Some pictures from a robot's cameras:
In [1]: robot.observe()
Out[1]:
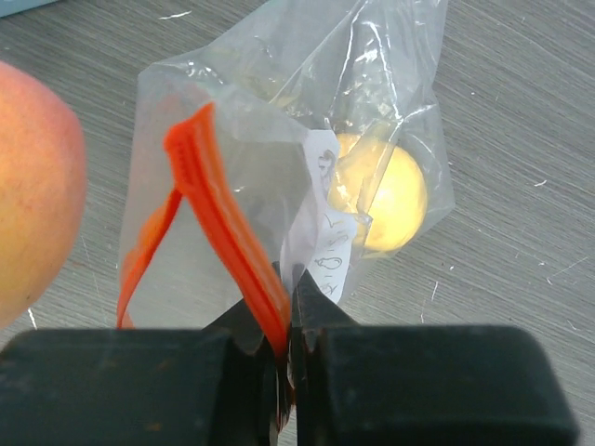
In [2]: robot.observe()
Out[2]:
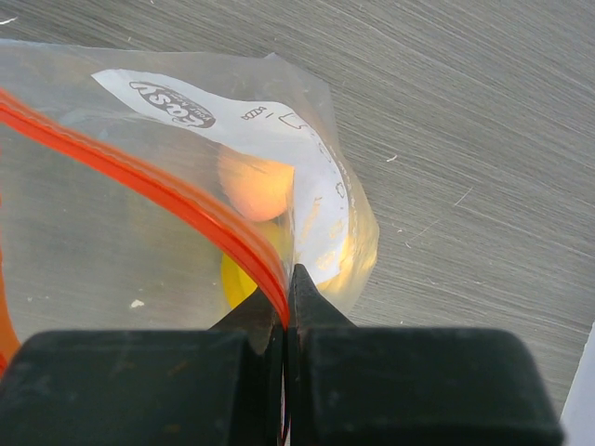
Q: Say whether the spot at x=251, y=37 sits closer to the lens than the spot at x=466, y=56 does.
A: Yes
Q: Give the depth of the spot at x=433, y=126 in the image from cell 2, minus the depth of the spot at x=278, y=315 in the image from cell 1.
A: 0.280 metres
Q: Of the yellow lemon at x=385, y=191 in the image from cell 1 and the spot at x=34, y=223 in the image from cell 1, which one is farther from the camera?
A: The yellow lemon at x=385, y=191 in the image from cell 1
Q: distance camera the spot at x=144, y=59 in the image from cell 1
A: Around 0.284 metres
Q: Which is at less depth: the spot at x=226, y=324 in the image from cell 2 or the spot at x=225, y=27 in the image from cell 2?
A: The spot at x=226, y=324 in the image from cell 2
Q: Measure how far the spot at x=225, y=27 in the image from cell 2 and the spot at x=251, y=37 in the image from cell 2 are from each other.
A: Around 0.023 metres
